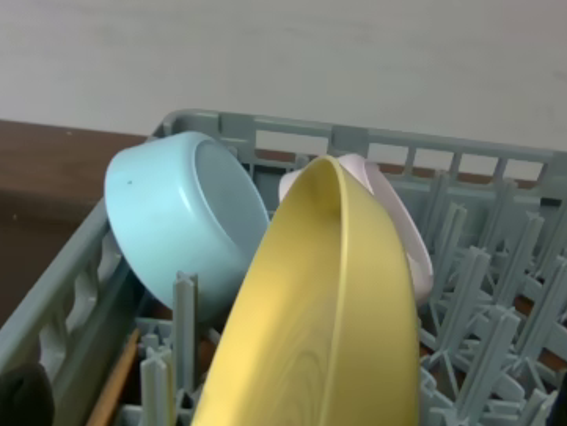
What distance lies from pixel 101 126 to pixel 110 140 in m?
0.03

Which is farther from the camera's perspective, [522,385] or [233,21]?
[233,21]

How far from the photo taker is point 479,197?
440 mm

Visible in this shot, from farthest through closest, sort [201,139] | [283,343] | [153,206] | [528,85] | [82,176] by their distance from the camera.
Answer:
[528,85] → [82,176] → [201,139] → [153,206] → [283,343]

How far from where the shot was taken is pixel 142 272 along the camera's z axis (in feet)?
0.88

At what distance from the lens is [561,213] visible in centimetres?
43.5

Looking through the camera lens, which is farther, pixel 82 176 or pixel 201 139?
pixel 82 176

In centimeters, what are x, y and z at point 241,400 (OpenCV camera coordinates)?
(-1.8, 7.9, 21.4)

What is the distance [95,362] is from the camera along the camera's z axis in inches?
10.39

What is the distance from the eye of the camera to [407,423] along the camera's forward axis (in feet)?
0.26

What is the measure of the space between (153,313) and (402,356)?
28.0 cm

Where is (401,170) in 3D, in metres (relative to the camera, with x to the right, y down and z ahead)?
(0.108, -0.038, 0.464)

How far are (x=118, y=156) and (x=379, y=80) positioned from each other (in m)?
0.36

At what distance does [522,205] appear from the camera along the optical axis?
17.43 inches

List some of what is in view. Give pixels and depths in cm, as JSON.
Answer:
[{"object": "thin wooden chopstick", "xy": [101, 414], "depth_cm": 25.5}]

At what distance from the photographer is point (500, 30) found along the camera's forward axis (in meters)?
0.55

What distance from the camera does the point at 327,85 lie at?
0.58 meters

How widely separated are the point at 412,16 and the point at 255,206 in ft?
1.08
